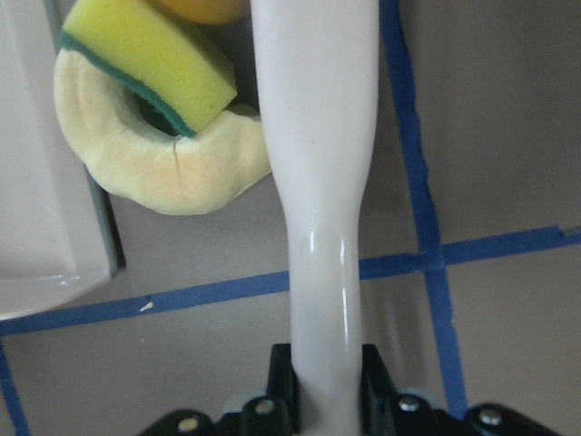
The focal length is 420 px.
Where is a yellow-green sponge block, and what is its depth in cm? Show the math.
Pixel: (164, 59)
Edges: (128, 87), (175, 23)
Span in the image = √((175 − 128)² + (87 − 23)²) = 79 px
Real span ≈ 3.0 cm
Depth = focal length × real span / span in the image = 420 × 3.0 / 79 = 15.9 cm
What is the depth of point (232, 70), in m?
0.171
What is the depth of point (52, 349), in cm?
22.9
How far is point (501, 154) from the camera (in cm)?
18.0
